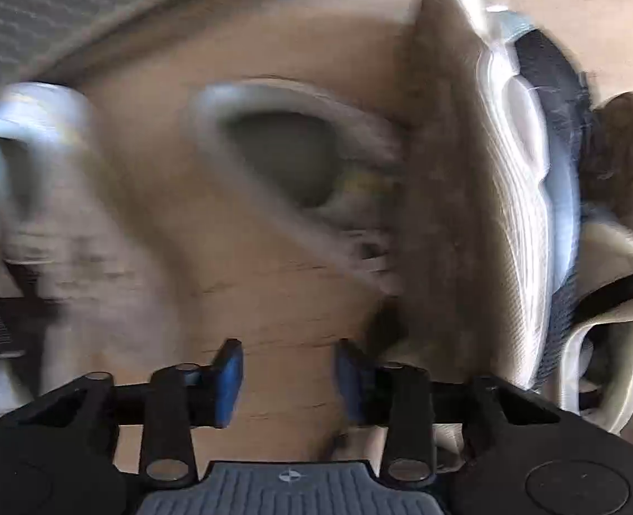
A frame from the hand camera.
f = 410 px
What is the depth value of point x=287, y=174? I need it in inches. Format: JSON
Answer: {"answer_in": 7.6}
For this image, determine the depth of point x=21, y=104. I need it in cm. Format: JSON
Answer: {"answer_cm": 19.3}
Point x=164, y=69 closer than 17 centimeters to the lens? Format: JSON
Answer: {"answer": false}
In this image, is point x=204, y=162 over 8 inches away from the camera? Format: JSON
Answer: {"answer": true}
